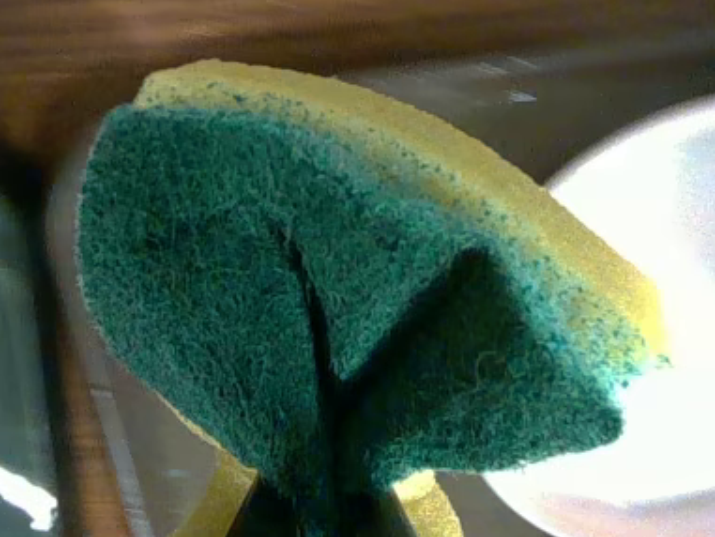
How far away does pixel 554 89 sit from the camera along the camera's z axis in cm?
21.1

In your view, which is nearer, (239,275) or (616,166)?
(239,275)

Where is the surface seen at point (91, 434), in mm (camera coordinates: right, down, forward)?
(-111, 69, 249)

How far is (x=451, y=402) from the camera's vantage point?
0.077 metres

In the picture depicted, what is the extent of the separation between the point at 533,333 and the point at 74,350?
0.688ft

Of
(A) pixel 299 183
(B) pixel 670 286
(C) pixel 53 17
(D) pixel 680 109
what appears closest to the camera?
(A) pixel 299 183

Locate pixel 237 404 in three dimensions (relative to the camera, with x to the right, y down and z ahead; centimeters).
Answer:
(-1.6, 1.8, 7.8)

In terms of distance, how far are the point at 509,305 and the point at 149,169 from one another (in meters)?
0.048

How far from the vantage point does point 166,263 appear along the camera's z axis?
0.078 meters

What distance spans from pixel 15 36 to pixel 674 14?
218mm

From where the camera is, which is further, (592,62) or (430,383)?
(592,62)

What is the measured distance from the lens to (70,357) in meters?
0.236

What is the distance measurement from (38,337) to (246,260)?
0.631 feet

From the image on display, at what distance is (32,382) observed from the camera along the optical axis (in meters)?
0.239

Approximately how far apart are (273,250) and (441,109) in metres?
0.149

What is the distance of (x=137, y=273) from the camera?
0.257 ft

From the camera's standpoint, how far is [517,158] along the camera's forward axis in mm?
219

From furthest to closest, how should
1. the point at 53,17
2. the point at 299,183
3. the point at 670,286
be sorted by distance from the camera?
the point at 670,286 → the point at 53,17 → the point at 299,183

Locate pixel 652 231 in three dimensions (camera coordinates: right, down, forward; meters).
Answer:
(0.109, -0.014, 0.230)

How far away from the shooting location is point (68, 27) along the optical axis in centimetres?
19.5

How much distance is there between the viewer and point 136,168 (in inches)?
3.01

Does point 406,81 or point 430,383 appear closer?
point 430,383
